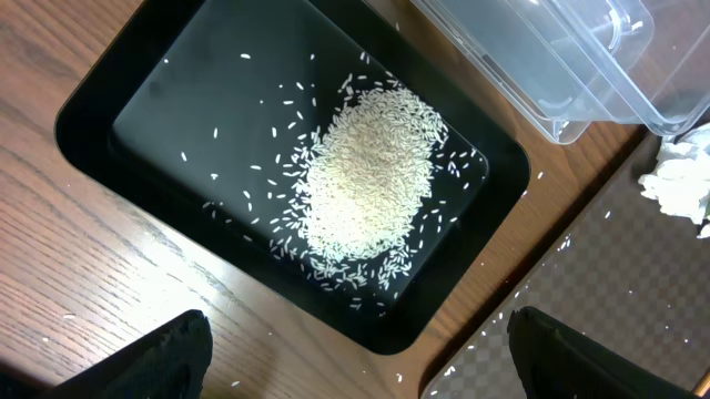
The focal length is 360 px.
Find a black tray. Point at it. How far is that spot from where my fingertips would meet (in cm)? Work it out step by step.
Where the fingertips would meet: pixel (354, 327), depth ≈ 9.5 cm
Black tray: pixel (171, 87), depth ≈ 24.7 cm
Forward = object depth - fingertip depth = 24.7 - 9.5 = 15.2 cm
Right of the fingertips ≈ -12.7 cm
Down from the fingertips ≈ -11.2 cm
Straight-line distance = √(forward² + right² + down²) = √(15.2² + (-12.7)² + (-11.2)²) = 22.8 cm
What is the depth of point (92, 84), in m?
0.206
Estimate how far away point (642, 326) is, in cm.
36.4
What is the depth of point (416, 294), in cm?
29.6
